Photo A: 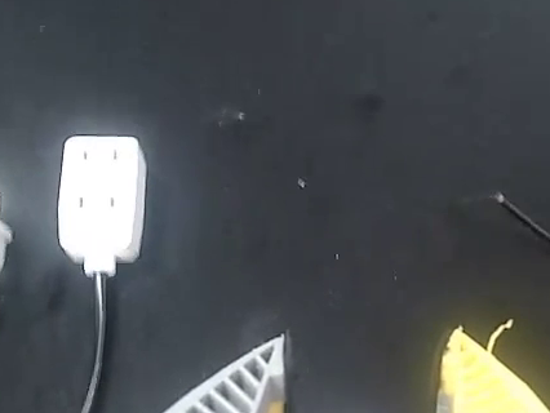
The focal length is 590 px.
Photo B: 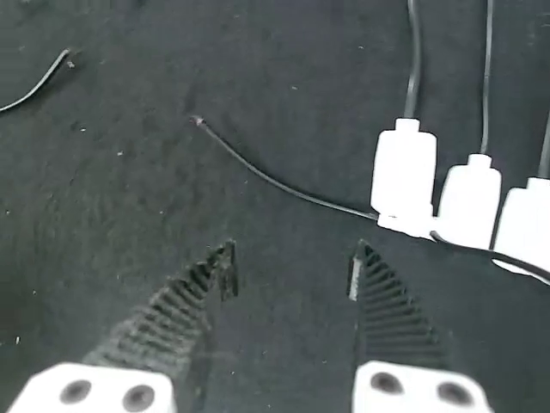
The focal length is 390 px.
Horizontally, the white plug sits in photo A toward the left.
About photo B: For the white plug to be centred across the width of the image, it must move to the left.
